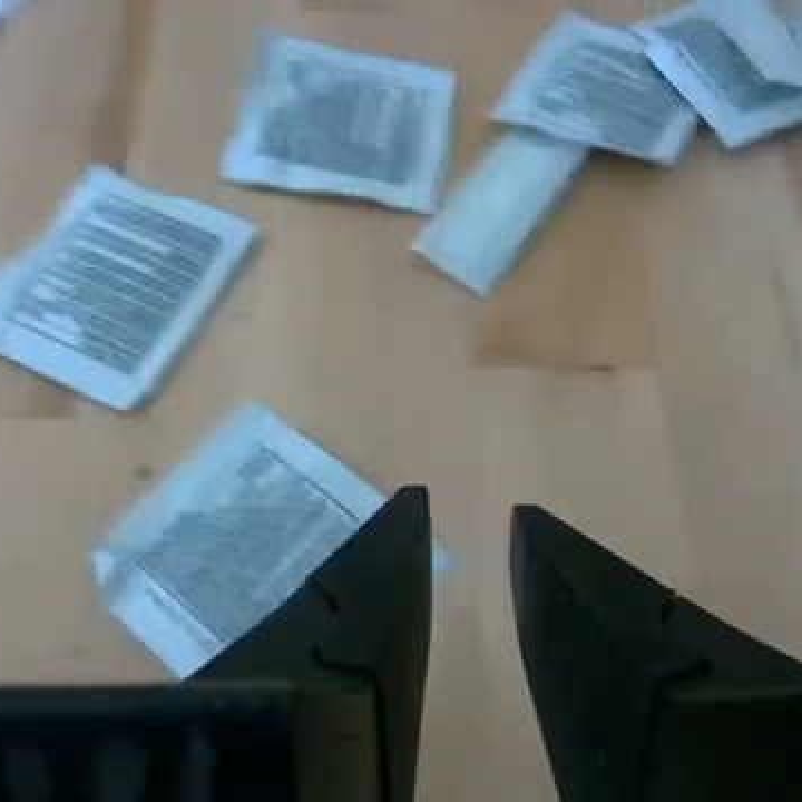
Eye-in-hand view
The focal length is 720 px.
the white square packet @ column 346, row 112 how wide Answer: Maybe 57 millimetres.
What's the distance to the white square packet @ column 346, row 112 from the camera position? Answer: Roughly 193 millimetres from the viewpoint.
